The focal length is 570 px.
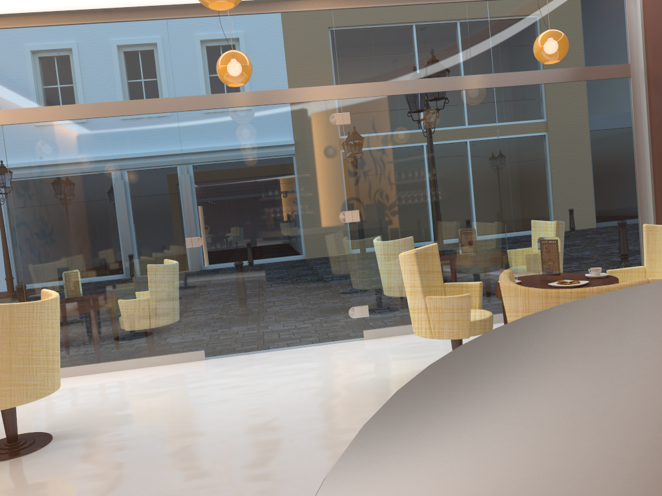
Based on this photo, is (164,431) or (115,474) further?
(164,431)

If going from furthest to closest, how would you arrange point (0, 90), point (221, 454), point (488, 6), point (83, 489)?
point (488, 6)
point (0, 90)
point (221, 454)
point (83, 489)

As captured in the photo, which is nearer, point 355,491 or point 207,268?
point 355,491

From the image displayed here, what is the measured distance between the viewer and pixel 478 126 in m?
6.03

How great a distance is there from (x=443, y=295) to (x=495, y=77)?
8.61 feet

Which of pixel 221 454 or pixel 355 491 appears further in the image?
pixel 221 454

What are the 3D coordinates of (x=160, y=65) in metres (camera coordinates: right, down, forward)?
(-1.67, -1.79, 5.62)

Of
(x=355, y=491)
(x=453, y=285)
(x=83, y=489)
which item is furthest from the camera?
(x=453, y=285)

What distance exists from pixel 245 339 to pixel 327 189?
1.74 m

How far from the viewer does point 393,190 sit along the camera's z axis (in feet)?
19.5

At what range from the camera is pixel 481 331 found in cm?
428

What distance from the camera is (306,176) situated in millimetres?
5840

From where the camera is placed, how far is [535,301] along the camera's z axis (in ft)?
7.49

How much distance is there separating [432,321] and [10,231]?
4.11 meters

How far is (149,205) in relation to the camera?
5.67 meters

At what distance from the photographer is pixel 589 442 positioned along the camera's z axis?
607 millimetres

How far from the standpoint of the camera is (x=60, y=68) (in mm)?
5505

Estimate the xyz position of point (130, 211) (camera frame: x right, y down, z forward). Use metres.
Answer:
(-1.97, -0.36, 5.65)

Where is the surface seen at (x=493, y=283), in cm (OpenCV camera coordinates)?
(174, 38, 614)

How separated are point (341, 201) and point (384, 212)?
467mm

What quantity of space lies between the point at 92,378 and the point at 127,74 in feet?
9.73

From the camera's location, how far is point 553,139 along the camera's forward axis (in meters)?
6.14

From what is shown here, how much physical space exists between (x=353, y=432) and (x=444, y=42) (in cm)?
419
